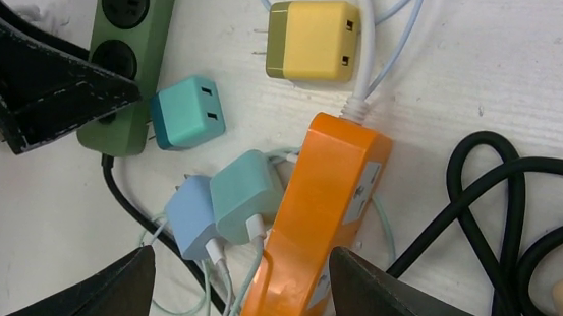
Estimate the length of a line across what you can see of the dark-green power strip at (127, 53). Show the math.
Real span ≈ 5.4 cm
Opposite edges: (91, 46), (161, 60)
Apparent span = √((161 - 91)² + (60 - 46)²) = 71 px
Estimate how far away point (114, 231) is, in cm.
35.8
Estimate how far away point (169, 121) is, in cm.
27.3
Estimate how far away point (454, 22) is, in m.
0.200
